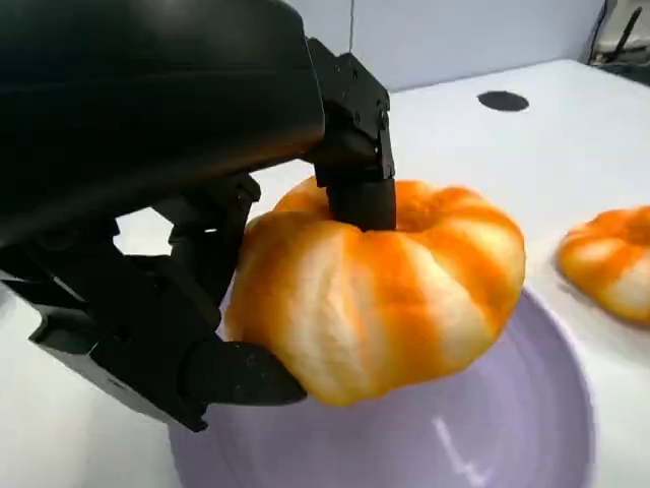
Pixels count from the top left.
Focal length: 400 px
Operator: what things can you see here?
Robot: there's a black gripper, two orange and cream bread-like rolls, a pale purple plate and a white table.
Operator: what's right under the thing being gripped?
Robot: a light purple plate
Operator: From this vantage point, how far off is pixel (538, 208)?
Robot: About 12 inches.
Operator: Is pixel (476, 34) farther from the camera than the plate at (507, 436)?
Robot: Yes
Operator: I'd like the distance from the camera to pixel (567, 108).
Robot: About 16 inches.
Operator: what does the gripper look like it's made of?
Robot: it looks like it's mostly black plastic.
